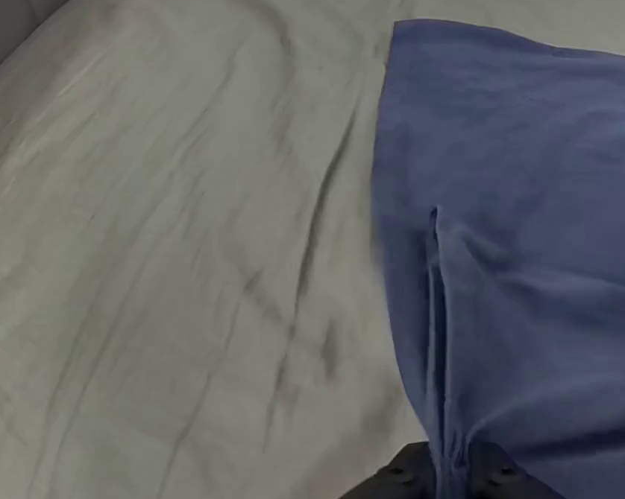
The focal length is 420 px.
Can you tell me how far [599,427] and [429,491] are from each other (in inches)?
4.42

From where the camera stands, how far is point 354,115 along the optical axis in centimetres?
28.0

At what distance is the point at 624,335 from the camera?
156 millimetres

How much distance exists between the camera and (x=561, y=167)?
216 mm

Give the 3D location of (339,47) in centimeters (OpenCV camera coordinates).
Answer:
(1.4, -16.6, 32.9)

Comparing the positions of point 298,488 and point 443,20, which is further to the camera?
point 443,20

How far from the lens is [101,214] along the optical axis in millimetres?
276

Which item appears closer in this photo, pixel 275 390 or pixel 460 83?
pixel 275 390

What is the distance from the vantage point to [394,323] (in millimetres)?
198

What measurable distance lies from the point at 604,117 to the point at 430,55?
5.51 inches

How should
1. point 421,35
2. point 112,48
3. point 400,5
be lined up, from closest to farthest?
point 421,35 < point 400,5 < point 112,48

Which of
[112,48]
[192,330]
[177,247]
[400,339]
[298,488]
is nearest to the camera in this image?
[298,488]

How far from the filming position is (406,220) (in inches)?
8.80

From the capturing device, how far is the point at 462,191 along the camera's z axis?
8.68 inches

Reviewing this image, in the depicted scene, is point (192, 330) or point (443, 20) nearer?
point (192, 330)

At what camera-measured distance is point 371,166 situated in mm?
253

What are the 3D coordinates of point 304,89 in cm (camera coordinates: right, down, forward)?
(-1.1, -11.7, 30.3)

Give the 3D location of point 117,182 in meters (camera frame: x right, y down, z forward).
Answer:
(-0.142, -0.047, 0.289)

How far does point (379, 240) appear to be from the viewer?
0.736 feet

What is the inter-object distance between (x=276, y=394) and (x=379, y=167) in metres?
0.14

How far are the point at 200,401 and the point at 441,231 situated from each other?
0.14 metres

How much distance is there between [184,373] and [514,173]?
0.21 metres

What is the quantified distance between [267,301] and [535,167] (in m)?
0.17
